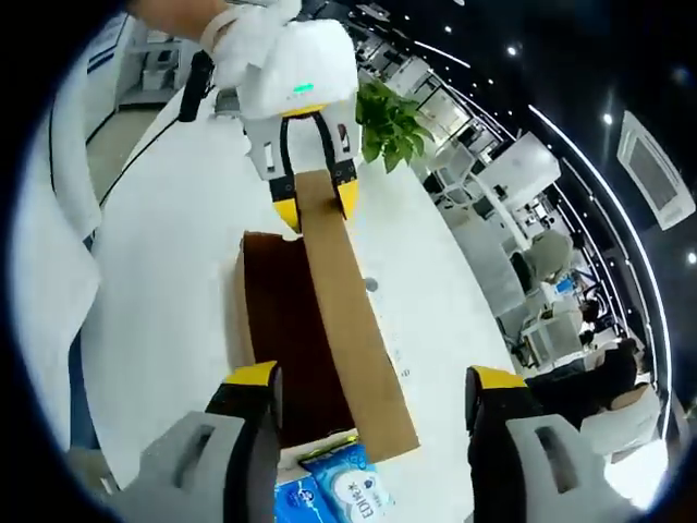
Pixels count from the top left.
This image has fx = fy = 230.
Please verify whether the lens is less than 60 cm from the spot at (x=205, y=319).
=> yes
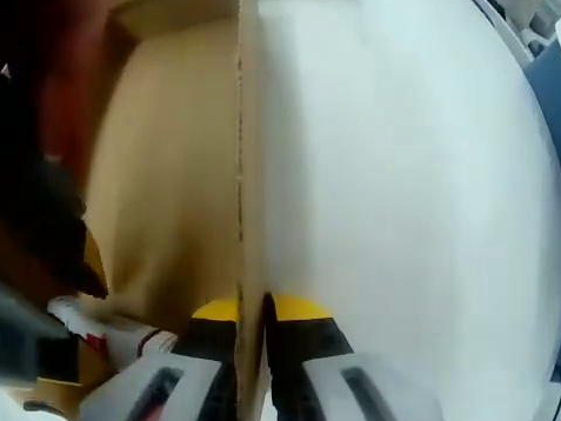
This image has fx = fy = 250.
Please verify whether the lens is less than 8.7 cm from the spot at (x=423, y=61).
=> no
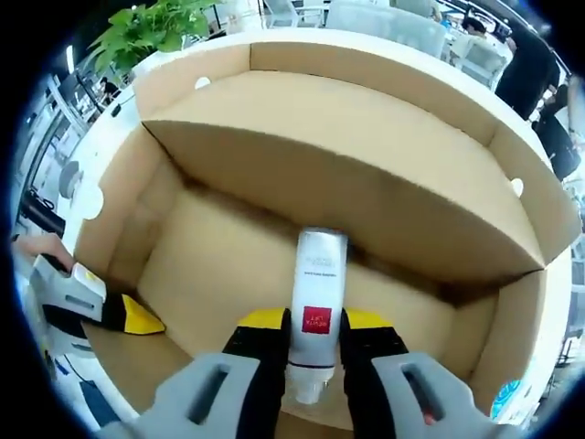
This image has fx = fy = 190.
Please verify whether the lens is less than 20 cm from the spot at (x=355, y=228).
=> yes
